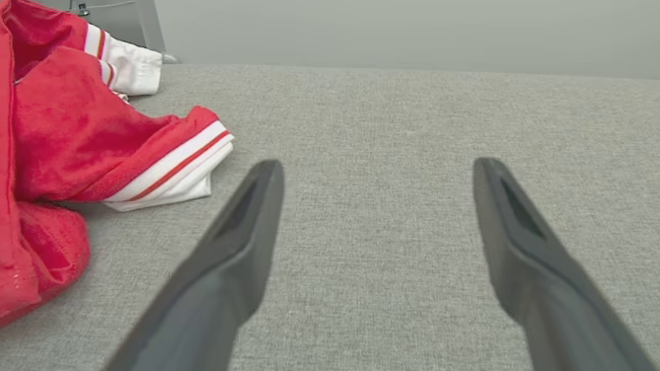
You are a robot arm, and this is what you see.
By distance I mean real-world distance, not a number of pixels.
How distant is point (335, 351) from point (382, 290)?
The distance is about 3.9 cm.

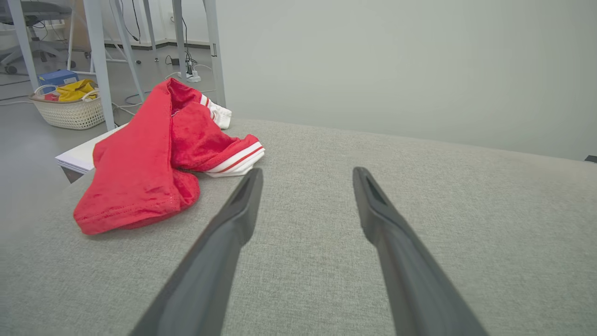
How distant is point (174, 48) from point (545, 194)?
The distance is about 354.0 cm.

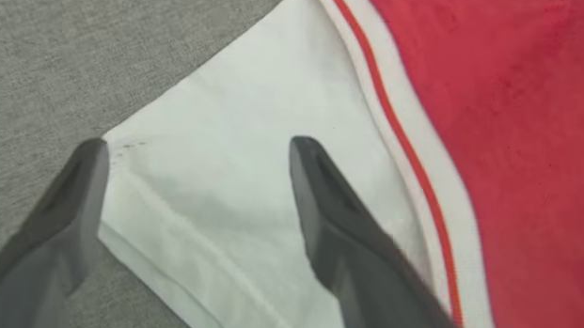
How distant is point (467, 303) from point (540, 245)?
The distance is about 3.1 cm.

